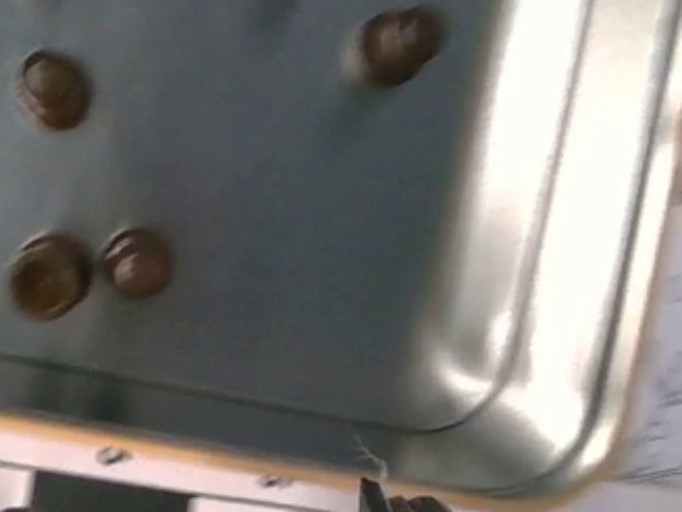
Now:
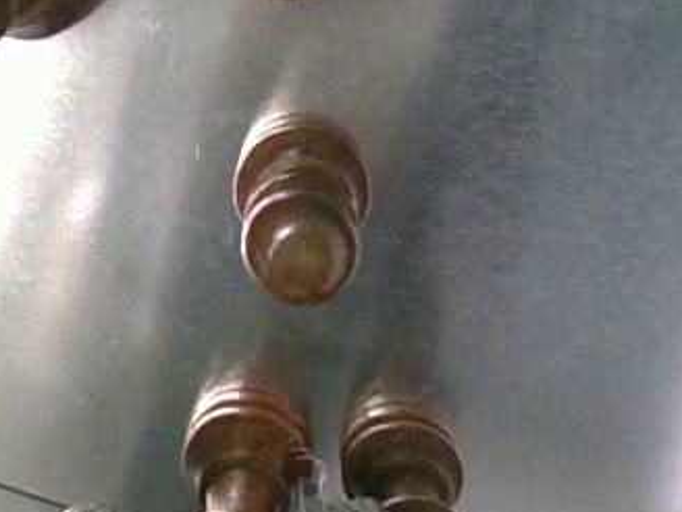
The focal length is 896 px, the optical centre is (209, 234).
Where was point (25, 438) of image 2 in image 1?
out of view
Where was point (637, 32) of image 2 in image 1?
[207, 1]
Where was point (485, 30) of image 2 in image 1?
[132, 8]
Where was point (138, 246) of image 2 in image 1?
out of view
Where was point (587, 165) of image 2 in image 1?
[199, 73]
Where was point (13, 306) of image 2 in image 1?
out of view
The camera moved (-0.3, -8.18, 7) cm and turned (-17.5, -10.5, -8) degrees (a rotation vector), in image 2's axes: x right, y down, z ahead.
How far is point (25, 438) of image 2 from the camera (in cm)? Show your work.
Same point in image 1: out of view, so can't triangulate
Depth by eye ≈ 12.7 cm
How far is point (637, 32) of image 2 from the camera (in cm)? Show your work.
Same point in image 1: (207, 1)
Lens distortion: small
With the camera's turn undone = (207, 1) rotated by (17.5, 10.5, 8) degrees = (445, -322)
Shift in y = -322 − 32 = -354 px
Pixels from centre = -322 − 234 = -556 px
Depth = (focal length × move down − pixels from centre × move ahead) / shift = (896 × (-8.18) − (-556) × 7) / (-354) = (-7329.28 − (-3892)) / (-354) = -3437.28 / (-354) = 9.7 cm
